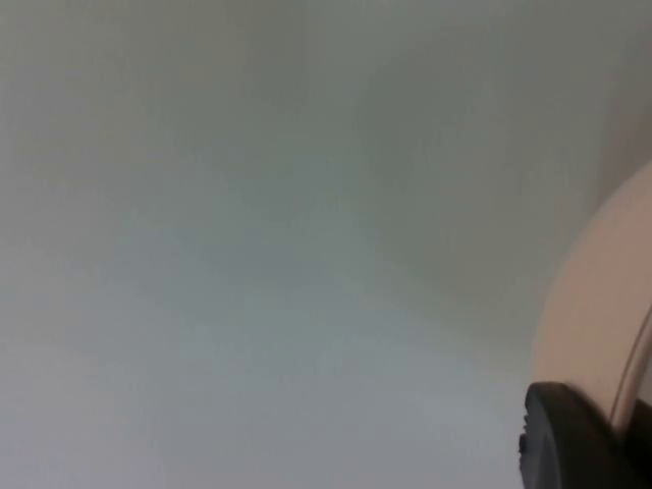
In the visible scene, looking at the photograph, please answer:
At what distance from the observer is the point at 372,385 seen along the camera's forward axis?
250mm

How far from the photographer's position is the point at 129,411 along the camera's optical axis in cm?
25.2

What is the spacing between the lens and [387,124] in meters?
0.234

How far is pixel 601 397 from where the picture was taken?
110 mm

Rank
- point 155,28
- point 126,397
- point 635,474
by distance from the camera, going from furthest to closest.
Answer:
point 126,397 → point 155,28 → point 635,474

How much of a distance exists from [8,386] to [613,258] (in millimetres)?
229

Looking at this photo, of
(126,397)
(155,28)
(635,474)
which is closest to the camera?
(635,474)

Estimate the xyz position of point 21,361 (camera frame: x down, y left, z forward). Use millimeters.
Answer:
(42, 122, 249)

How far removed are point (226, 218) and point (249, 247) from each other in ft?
0.046

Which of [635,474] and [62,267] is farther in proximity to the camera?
[62,267]

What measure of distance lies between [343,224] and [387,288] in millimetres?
31

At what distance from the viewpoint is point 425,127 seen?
0.768ft

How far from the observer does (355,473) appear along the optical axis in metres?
0.256

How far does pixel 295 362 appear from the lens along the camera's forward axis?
249 mm

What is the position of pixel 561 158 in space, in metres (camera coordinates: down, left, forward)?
(-0.037, -0.087, 0.236)

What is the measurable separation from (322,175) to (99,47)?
94 mm

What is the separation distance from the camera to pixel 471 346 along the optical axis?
247 mm

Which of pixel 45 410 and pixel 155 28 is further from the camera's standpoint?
pixel 45 410

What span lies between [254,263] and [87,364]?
7.8 cm

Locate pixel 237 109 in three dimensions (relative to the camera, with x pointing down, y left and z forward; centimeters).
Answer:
(-5.5, 3.4, 23.4)

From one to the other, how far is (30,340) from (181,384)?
2.42 inches

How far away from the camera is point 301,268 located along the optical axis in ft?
0.797
